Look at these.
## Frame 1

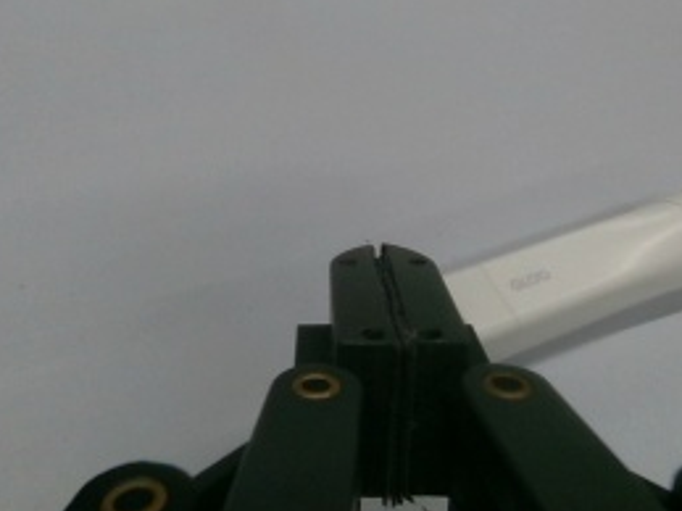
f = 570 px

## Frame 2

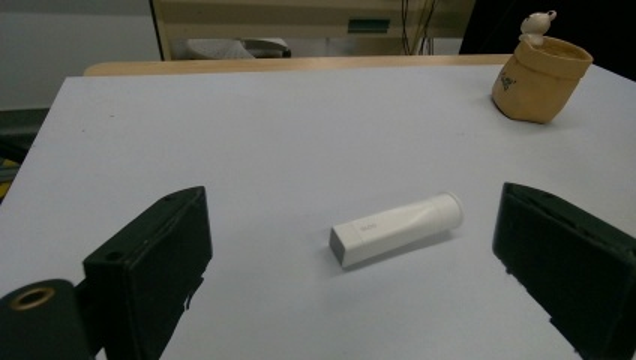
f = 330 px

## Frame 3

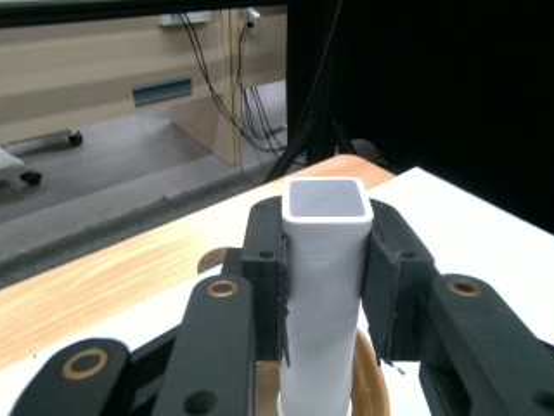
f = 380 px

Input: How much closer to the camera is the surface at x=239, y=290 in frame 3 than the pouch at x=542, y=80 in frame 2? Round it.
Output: 27 cm
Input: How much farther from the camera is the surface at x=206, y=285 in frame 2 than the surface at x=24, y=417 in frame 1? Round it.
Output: 5 cm
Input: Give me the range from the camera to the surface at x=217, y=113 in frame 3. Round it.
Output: 152 cm
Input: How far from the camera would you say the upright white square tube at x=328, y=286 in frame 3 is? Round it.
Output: 10 cm
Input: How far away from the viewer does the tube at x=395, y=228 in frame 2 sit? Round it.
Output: 20 cm
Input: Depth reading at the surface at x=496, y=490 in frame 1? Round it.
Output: 6 cm
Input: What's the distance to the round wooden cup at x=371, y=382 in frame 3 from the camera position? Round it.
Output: 15 cm
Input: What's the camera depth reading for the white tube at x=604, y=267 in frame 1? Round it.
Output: 14 cm
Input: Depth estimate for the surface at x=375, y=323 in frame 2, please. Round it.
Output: 17 cm
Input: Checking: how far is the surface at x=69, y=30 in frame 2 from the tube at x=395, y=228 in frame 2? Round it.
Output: 136 cm
